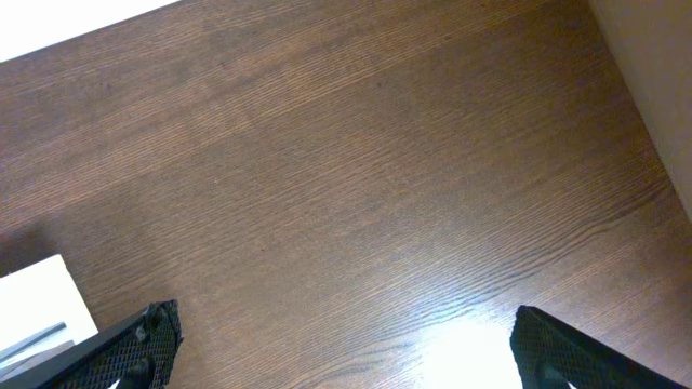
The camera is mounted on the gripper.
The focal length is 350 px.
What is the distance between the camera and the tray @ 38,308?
That's 31.0 cm.
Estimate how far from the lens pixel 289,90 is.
Maybe 36.3 cm.
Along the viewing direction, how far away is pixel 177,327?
Approximately 9.6 cm.
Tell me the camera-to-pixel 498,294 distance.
Pixel 498,294 sits about 37.8 cm away.
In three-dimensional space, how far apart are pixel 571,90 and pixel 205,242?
Roughly 43.9 cm.
